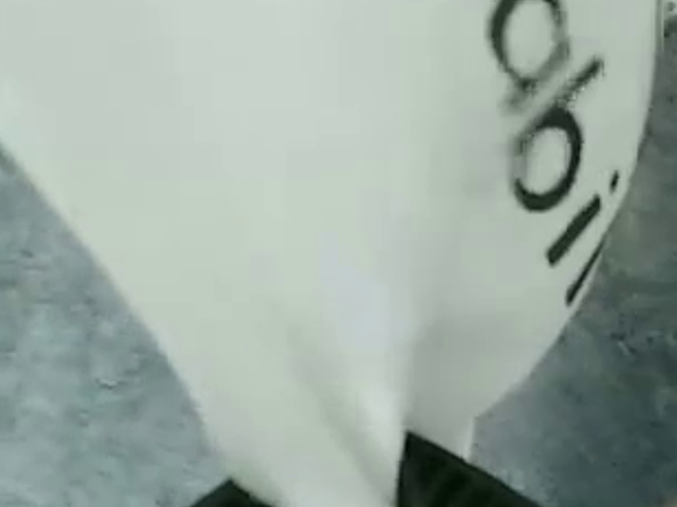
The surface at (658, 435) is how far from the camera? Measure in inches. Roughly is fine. Around 8 in
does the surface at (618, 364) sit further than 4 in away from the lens Yes
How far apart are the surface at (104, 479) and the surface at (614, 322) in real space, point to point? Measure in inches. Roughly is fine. Around 4 in
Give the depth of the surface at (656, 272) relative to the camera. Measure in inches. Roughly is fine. Around 7 in
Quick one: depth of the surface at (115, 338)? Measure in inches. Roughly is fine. Around 8 in
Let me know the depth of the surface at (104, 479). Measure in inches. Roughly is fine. Around 8 in
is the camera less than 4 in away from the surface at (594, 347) No
